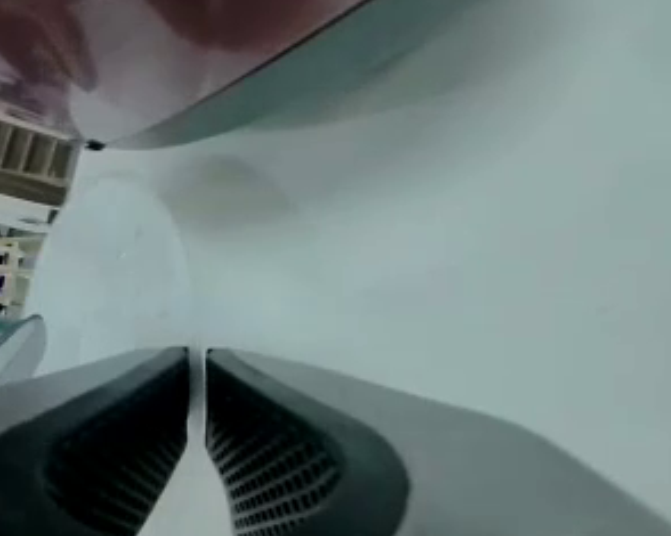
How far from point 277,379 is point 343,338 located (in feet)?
0.116

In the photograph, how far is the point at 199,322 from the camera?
16.2 cm

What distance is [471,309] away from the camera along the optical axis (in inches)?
4.06

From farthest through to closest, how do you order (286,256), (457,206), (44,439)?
(286,256)
(457,206)
(44,439)

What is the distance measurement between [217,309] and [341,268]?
6.6 cm

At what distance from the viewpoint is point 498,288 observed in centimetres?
10.0

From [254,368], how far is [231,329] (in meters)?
0.057

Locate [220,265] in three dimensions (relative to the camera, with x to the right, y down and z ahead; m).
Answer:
(-0.053, 0.000, 0.159)

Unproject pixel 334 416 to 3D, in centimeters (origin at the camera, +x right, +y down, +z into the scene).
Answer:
(0.1, 3.3, 8.0)

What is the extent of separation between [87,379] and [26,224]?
8.027ft

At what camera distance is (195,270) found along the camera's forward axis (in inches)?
6.47

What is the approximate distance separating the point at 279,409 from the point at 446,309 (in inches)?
2.14

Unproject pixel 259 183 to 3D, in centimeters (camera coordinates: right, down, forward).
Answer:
(-3.3, -3.8, 15.1)

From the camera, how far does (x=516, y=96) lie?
0.319 ft

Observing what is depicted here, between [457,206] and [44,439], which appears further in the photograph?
[457,206]

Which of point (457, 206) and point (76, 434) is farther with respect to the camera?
point (457, 206)

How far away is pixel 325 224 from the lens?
132mm

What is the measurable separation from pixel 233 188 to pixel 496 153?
0.371 feet

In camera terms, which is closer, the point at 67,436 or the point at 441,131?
the point at 67,436

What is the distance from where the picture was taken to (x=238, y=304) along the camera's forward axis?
0.151 metres

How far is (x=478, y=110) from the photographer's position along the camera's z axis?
0.103 meters

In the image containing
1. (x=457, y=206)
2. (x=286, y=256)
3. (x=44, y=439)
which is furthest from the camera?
(x=286, y=256)

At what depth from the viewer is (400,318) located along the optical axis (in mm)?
114
